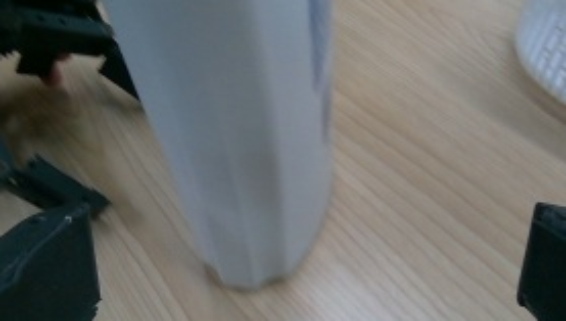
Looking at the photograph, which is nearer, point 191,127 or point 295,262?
point 191,127

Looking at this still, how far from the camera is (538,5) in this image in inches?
9.54

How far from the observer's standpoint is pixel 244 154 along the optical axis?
0.132 meters

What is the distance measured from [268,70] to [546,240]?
0.241 feet

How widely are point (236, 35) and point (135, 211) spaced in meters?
0.140

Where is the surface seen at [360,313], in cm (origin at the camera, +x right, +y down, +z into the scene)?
(3.1, 6.2, 17.7)

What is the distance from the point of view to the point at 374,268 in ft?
0.621

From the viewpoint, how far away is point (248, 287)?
18.4cm

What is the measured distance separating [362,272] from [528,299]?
10.7 centimetres

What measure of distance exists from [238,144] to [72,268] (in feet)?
0.209

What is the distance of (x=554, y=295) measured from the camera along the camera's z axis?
78mm

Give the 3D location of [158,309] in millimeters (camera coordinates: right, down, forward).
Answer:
(-53, 64, 183)

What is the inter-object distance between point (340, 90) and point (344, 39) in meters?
0.050

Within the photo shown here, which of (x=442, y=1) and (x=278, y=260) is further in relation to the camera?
(x=442, y=1)

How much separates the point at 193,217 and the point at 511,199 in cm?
14.7

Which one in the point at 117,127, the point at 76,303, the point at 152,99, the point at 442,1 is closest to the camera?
the point at 76,303

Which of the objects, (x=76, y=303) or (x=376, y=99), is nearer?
(x=76, y=303)

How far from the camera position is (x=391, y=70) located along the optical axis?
27.5 cm

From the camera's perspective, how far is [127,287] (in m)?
0.192

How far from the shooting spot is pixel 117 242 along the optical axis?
0.207 metres

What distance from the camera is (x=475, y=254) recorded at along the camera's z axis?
0.191 metres

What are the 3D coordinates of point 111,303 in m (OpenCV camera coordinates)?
(-0.075, 0.062, 0.187)

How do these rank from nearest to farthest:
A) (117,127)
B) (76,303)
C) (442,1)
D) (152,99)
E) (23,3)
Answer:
1. (76,303)
2. (152,99)
3. (23,3)
4. (117,127)
5. (442,1)
